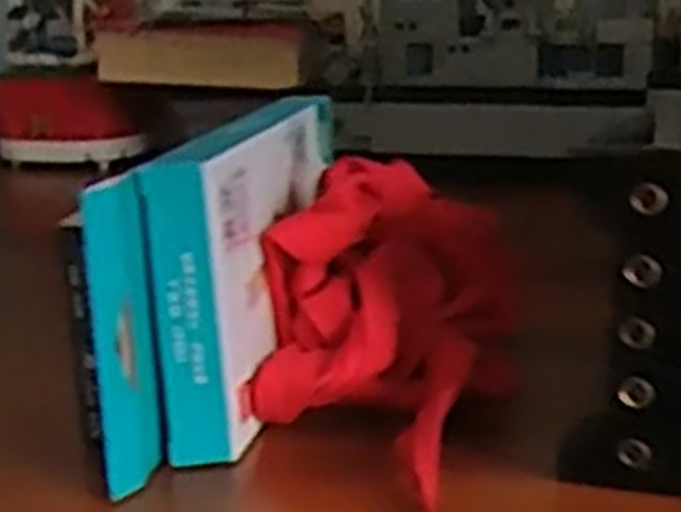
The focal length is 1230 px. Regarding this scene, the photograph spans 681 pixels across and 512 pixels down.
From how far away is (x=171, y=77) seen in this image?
0.770m

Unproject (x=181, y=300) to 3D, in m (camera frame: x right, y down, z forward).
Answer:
(-0.042, 0.012, 0.327)

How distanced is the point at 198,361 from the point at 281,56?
43.3 cm

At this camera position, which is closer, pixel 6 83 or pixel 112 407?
pixel 112 407

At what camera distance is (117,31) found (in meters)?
0.766

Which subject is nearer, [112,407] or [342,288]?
[112,407]

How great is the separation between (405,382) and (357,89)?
1.269 ft

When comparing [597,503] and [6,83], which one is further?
[6,83]

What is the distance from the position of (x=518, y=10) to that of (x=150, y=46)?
221 mm

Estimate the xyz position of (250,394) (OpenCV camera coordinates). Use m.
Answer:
(-0.026, 0.039, 0.350)

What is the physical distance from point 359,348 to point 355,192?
4.8cm

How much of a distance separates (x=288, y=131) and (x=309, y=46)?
13.49 inches

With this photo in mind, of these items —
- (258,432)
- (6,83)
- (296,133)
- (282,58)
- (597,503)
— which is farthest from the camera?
(6,83)

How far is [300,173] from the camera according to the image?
412 mm

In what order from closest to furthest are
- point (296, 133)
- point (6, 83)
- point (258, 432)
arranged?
point (258, 432) < point (296, 133) < point (6, 83)

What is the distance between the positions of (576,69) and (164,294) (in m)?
0.434

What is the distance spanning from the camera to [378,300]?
36.1 cm

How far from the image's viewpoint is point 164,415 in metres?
0.330

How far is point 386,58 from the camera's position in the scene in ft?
2.394

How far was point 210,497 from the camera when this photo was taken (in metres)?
0.333

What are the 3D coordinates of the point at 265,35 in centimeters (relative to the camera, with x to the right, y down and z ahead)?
(-4.4, -13.0, 74.5)

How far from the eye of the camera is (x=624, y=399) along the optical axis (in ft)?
0.984

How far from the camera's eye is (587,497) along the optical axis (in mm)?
312
